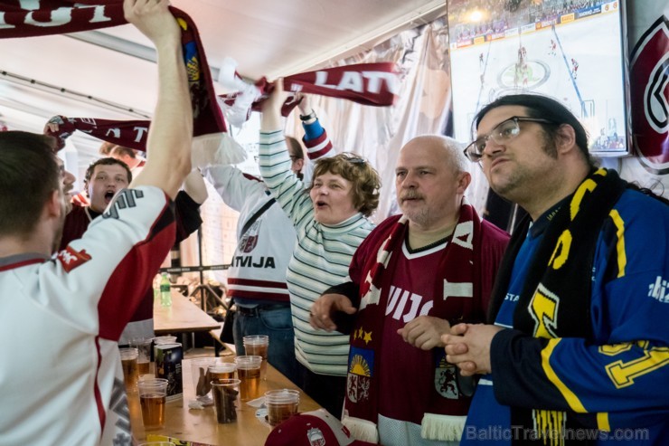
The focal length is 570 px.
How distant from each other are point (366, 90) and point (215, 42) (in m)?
1.92

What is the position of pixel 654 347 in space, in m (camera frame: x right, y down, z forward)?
(0.64, 0.25, 1.14)

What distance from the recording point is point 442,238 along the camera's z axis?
205cm

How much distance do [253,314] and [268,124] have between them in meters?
1.06

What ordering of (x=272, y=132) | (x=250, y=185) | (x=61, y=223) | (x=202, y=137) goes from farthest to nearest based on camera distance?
(x=250, y=185), (x=272, y=132), (x=202, y=137), (x=61, y=223)

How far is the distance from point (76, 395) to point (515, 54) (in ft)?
7.20

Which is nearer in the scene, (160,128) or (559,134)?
(160,128)

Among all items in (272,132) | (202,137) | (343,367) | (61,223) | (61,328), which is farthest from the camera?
(272,132)

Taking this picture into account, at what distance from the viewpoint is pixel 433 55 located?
3.16 metres

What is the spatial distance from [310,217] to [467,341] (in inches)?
61.5

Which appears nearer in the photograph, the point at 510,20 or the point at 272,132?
the point at 510,20

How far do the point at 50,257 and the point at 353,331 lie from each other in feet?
4.11

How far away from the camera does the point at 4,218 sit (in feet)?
3.28

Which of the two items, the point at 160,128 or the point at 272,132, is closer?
the point at 160,128

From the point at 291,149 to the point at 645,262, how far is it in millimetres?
2629

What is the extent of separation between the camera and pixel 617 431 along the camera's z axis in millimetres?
1226

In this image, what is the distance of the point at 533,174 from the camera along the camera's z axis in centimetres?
148

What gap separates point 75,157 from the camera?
7.85m

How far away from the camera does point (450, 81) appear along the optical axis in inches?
113

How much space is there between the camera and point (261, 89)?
2.97m

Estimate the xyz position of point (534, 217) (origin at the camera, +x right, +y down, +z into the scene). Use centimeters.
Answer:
(55, -1, 156)

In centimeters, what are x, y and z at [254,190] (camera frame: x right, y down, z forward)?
(-51, -21, 361)

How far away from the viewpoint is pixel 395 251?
2.10 metres
